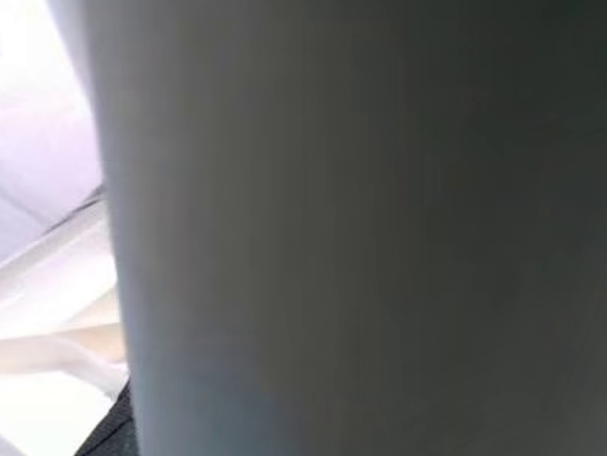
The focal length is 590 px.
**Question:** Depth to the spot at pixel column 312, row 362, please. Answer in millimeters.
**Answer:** I'd say 53 millimeters.

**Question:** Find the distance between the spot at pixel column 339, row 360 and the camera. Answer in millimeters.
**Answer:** It's roughly 52 millimeters from the lens.

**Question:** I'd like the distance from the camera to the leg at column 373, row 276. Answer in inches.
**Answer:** I'd say 1.9 inches.

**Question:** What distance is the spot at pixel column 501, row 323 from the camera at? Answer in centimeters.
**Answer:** 4.9 centimeters or so.

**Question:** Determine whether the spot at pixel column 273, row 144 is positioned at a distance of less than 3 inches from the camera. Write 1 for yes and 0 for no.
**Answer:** 1

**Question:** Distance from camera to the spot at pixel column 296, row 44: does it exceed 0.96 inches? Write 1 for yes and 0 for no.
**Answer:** 1

